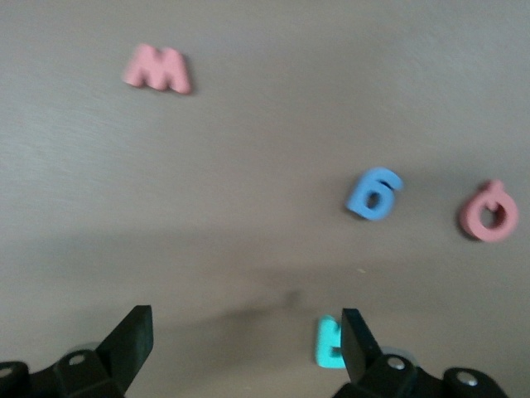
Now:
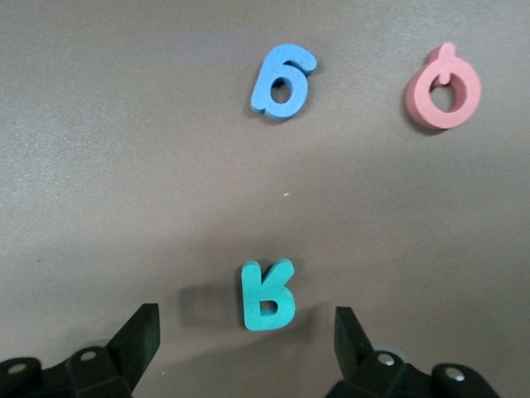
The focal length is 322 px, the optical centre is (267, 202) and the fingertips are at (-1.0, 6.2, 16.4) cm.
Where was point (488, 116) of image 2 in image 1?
[519, 235]
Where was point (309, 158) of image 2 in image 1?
[384, 248]
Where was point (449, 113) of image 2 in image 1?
[491, 230]
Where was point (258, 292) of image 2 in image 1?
[331, 339]
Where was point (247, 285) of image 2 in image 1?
[323, 332]
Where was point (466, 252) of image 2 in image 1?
[487, 329]
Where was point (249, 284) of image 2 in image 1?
[325, 332]
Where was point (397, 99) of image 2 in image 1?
[454, 212]
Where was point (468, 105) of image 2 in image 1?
[506, 228]
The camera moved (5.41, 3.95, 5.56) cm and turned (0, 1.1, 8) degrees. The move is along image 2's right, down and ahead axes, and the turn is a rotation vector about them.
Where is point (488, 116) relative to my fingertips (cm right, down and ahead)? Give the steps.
In image 1: (519, 235)
Lens distortion: small
Corrected for the turn = (519, 235) rotated by (0, -1.1, -8) degrees = (511, 200)
Parallax in y = 200 - 116 = 84 px
Pixels from centre = 200 - 202 = -2 px
Depth = (focal length * move down - pixels from centre * move ahead) / parallax = (322 * 3.95 - (-2) * 5.56) / 84 = (1271.9 - (-11.12)) / 84 = 1283.02 / 84 = 15.3 cm
Right of the camera ~ 10.7 cm
Down from the camera ~ -4.1 cm
Offset = (right, down, depth) - fingertips = (10.7, -4.1, 15.3) - (-1.0, 6.2, 16.4) = (11.7, -10.3, -1.1) cm
Between the fingers? no
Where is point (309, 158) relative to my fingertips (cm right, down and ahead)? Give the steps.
In image 1: (384, 248)
Lens distortion: small
Corrected for the turn = (384, 248) rotated by (0, -1.1, -8) degrees = (382, 231)
Parallax in x = 382 - 309 = 73 px
Pixels from centre = 382 - 267 = 115 px
Depth = (focal length * move right - pixels from centre * move ahead) / parallax = (322 * 5.41 - 115 * 5.56) / 73 = (1742.02 - 639.4) / 73 = 1102.62 / 73 = 15.1 cm
Right of the camera = (x - centre x) * depth / focal length = (309 - 267) * 15.1 / 322 = 2.0 cm
Down from the camera = (y - centre y) * depth / focal length = (158 - 202) * 15.1 / 322 = -2.1 cm
Offset = (right, down, depth) - fingertips = (2.0, -2.1, 15.1) - (-1.0, 6.2, 16.4) = (3.0, -8.3, -1.3) cm
Between the fingers? no
